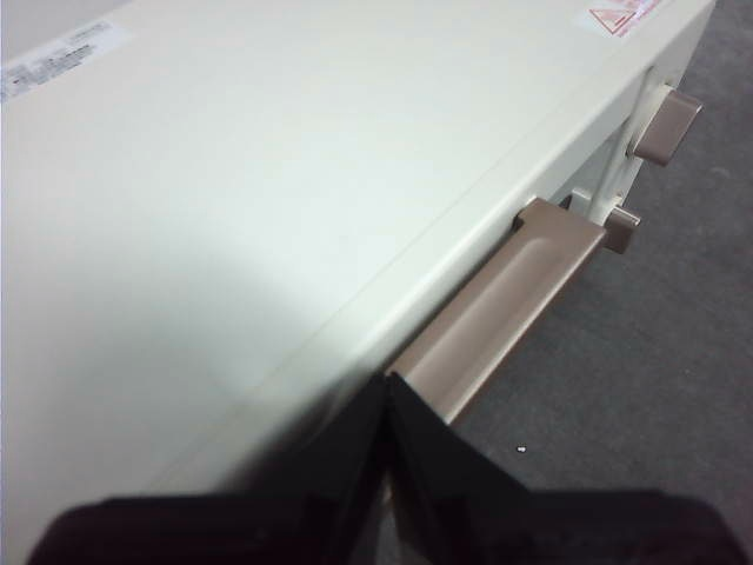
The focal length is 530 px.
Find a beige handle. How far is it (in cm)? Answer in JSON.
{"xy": [455, 353], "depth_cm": 15.2}
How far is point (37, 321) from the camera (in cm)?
14.8
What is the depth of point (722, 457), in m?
0.316
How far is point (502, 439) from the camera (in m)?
0.333
